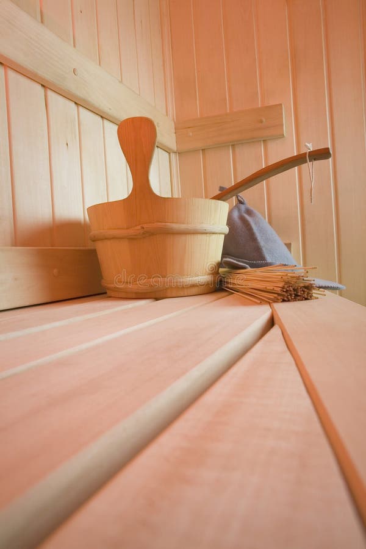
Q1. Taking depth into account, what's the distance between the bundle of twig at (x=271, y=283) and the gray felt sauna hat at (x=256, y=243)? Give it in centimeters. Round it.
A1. roughly 29 centimeters

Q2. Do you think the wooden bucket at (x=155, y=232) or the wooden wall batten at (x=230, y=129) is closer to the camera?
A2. the wooden bucket

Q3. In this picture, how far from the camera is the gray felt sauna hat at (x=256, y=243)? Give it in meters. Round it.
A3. roughly 1.07 meters

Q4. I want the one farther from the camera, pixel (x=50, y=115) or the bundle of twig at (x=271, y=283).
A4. pixel (x=50, y=115)

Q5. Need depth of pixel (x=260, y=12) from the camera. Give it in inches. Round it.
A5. roughly 55 inches

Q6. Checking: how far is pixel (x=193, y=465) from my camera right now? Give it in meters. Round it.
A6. roughly 0.34 meters

